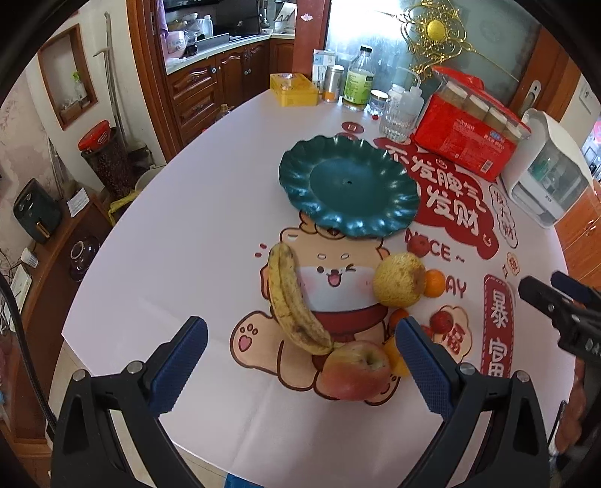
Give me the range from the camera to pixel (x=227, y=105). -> Approx. 141.6 centimetres.
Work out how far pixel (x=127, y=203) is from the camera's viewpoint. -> Approx. 99.7 centimetres.
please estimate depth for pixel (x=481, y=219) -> Approx. 38.6 centimetres.
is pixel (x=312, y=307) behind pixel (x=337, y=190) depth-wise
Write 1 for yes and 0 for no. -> 0
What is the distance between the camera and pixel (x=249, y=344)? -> Approx. 24.7 centimetres.
